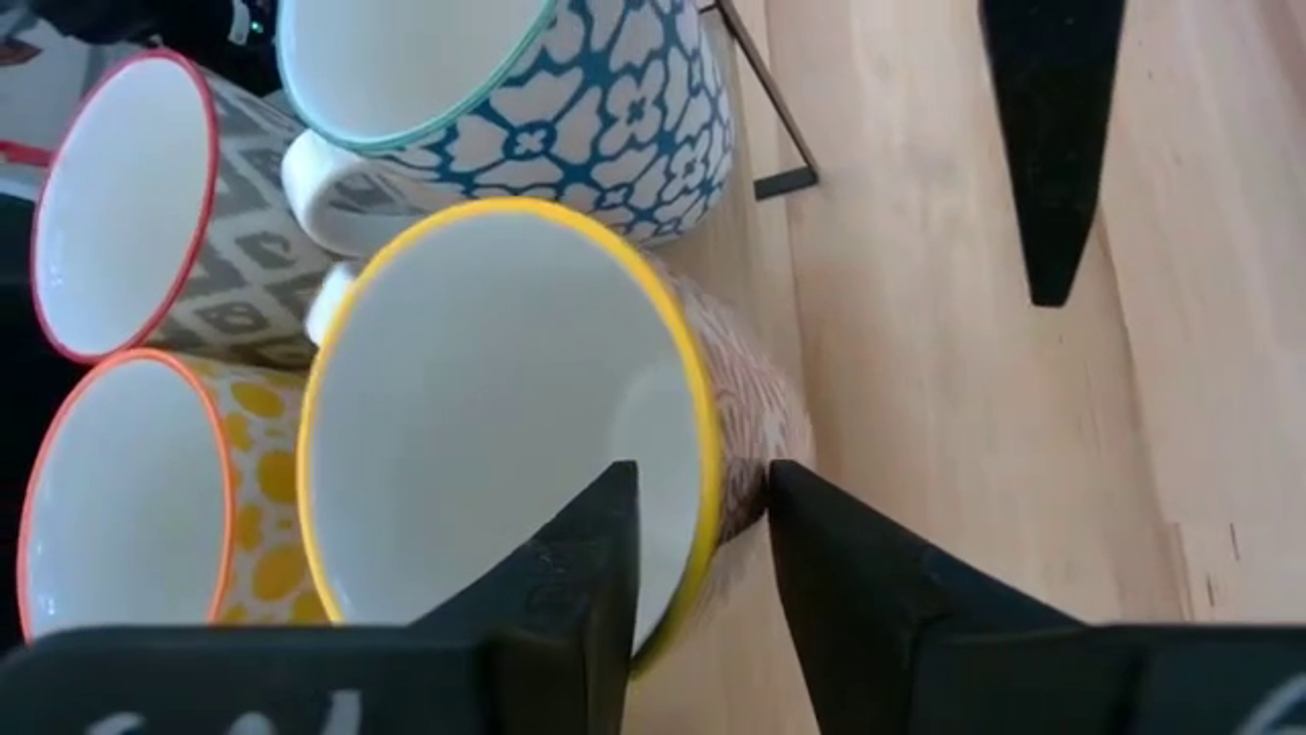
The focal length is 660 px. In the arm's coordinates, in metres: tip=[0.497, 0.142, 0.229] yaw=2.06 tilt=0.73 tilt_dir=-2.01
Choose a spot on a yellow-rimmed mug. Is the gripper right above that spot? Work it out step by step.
Yellow-rimmed mug: pixel (513, 431)
Where the gripper would land: (905, 499)
Gap right in the image ~ -0.053 m
Gap up in the image ~ 0.013 m
Image right, in the arm's axes = (cos(yaw), sin(yaw)) = (cos(2.06), sin(2.06)) = (-0.470, 0.883)
Image up, in the arm's axes = (-sin(yaw), cos(yaw)) = (-0.883, -0.470)
Move = gap right * image right + gap up * image up = -0.053 * (-0.470, 0.883) + 0.013 * (-0.883, -0.470) = (0.013, -0.053) m
Goal = tip + move = (0.497, 0.142) + (0.013, -0.053) = (0.510, 0.089) m
Distance to move = sqrt(0.013**2 + (-0.053)**2) = 0.055 m
Lined up (within 0.02 m)? 0.055 >= 0.02, so no
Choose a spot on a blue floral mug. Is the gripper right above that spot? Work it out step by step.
Blue floral mug: pixel (554, 92)
Where the gripper would land: (905, 499)
Gap right in the image ~ -0.027 m
Gap up in the image ~ 0.075 m
Image right, in the arm's axes = (cos(yaw), sin(yaw)) = (cos(2.06), sin(2.06)) = (-0.470, 0.883)
Image up, in the arm's axes = (-sin(yaw), cos(yaw)) = (-0.883, -0.470)
Move = gap right * image right + gap up * image up = -0.027 * (-0.470, 0.883) + 0.075 * (-0.883, -0.470) = (-0.054, -0.059) m
Goal = tip + move = (0.497, 0.142) + (-0.054, -0.059) = (0.443, 0.083) m
Distance to move = sqrt((-0.054)**2 + (-0.059)**2) = 0.080 m
Lined up (within 0.02 m)? 0.080 >= 0.02, so no
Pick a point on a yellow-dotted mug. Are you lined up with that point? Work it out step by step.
Yellow-dotted mug: pixel (143, 501)
Where the gripper would land: (905, 499)
Gap right in the image ~ -0.155 m
Gap up in the image ~ -0.004 m
Image right, in the arm's axes = (cos(yaw), sin(yaw)) = (cos(2.06), sin(2.06)) = (-0.470, 0.883)
Image up, in the arm's axes = (-sin(yaw), cos(yaw)) = (-0.883, -0.470)
Move = gap right * image right + gap up * image up = -0.155 * (-0.470, 0.883) + (-0.004) * (-0.883, -0.470) = (0.076, -0.135) m
Goal = tip + move = (0.497, 0.142) + (0.076, -0.135) = (0.573, 0.007) m
Distance to move = sqrt(0.076**2 + (-0.135)**2) = 0.155 m
Lined up (within 0.02 m)? 0.155 >= 0.02, so no
